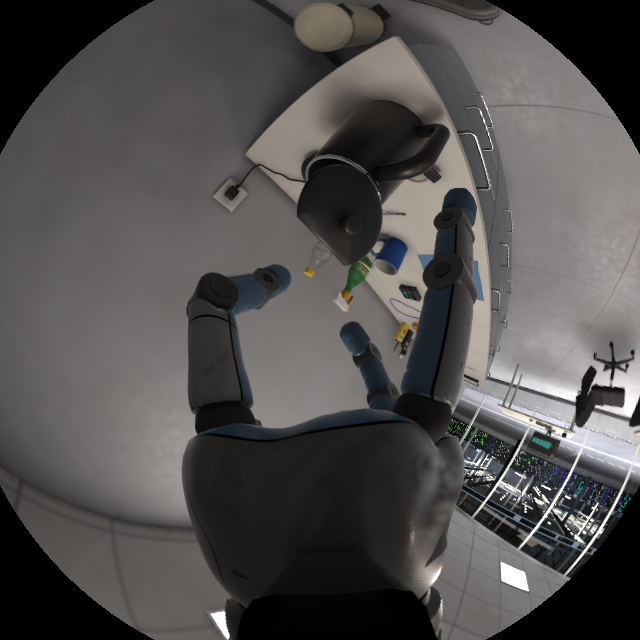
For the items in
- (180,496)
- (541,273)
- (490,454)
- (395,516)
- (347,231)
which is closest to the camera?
(395,516)

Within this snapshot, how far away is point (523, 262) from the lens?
43.13 inches

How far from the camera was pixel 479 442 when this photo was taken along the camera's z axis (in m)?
18.795

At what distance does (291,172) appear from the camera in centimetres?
55.0

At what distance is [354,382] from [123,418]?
1.165 metres

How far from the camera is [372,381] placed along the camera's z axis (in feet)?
0.385

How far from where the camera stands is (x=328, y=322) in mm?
971

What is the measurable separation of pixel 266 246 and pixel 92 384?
2.630 feet

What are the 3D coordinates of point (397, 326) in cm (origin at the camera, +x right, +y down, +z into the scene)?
(50.1, 4.2, 134.3)

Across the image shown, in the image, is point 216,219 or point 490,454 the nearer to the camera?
point 216,219

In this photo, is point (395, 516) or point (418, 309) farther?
point (418, 309)

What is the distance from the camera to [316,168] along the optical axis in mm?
286

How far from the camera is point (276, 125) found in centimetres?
37.9

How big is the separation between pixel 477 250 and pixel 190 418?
1082 millimetres

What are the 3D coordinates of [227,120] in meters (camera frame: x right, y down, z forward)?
(-0.313, -0.675, 0.464)

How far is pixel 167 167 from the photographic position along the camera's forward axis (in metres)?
0.423

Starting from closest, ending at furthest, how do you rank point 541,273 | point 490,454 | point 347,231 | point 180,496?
point 347,231
point 180,496
point 541,273
point 490,454

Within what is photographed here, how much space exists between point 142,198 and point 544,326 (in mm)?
3028

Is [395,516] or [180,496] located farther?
[180,496]

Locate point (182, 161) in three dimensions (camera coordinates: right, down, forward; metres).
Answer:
(-0.421, -0.486, 0.444)

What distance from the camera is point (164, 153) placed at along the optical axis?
398mm

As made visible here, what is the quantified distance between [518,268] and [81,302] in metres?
2.461

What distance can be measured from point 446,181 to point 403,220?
7.61 inches
